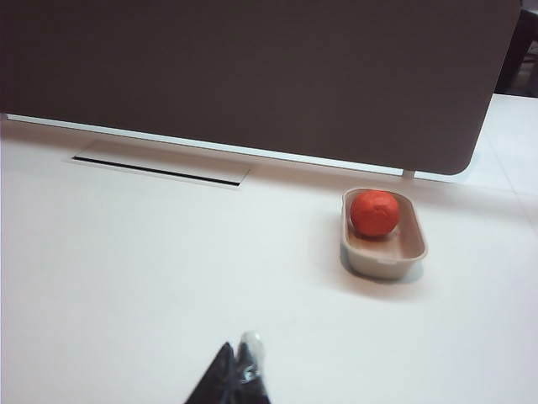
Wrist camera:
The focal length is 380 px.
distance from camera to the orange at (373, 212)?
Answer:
56.5 cm
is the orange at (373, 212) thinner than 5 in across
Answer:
Yes
